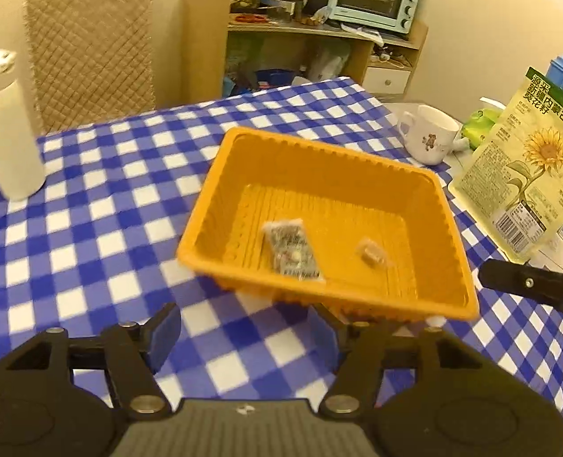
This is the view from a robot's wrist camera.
From where the camera sits, does the small wrapped snack at pixel column 371, row 254 lie nearer than the surface at column 427, row 5? yep
From where the camera sits, does the dark packet at pixel column 291, row 250 lie nearer than the surface at column 60, row 376? nope
From where the camera sits, does the surface at column 199, row 50 lie nearer than the surface at column 365, row 271? nope
From where the camera sits, does the surface at column 286, row 195 lie nearer than the surface at column 369, row 397? nope
Quick one: depth of the surface at column 110, row 1? (in cm) No need to be exact. Leave out the unit. 76
